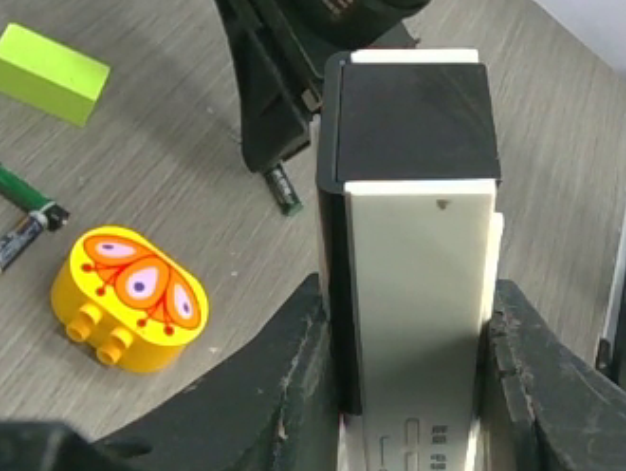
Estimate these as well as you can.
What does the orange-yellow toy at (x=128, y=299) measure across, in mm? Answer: about 59 millimetres
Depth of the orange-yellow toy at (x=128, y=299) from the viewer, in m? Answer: about 0.340 metres
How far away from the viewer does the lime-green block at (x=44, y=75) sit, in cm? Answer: about 38.7 centimetres
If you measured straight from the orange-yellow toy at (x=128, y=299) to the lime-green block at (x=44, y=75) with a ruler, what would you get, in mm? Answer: about 124 millimetres
